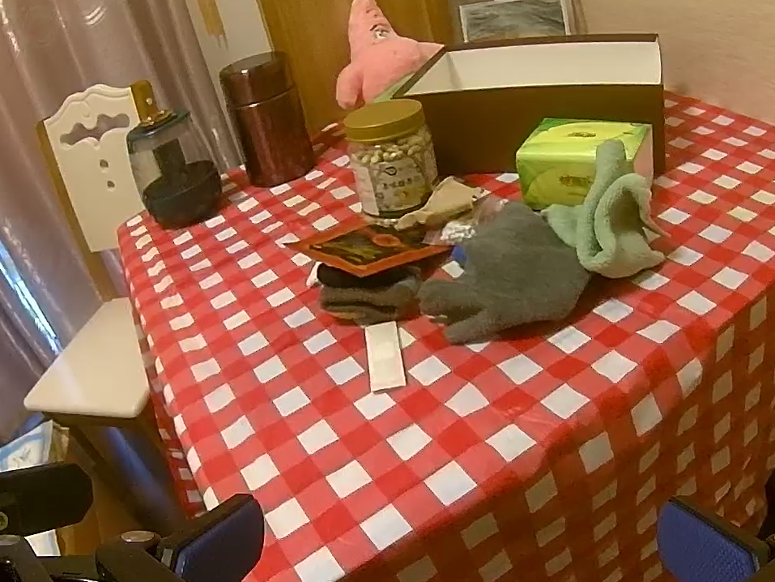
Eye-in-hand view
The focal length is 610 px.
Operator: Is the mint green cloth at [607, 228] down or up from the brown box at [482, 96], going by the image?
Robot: down
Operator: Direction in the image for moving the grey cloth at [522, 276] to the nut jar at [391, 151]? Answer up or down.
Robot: up
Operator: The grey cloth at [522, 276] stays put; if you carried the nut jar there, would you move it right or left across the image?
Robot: right
